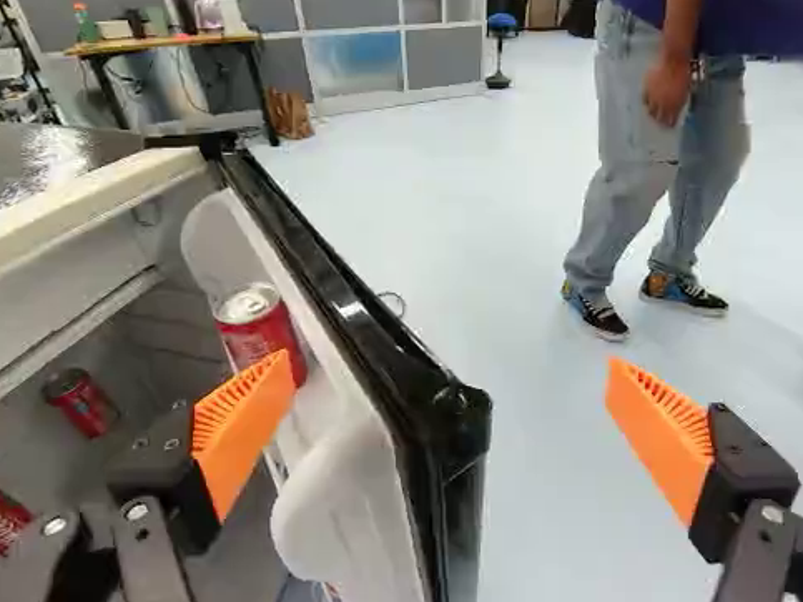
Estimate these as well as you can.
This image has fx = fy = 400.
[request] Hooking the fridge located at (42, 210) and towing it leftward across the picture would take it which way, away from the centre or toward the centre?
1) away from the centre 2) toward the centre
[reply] 1)
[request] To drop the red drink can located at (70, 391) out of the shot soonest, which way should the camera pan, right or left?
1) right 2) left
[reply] 1)
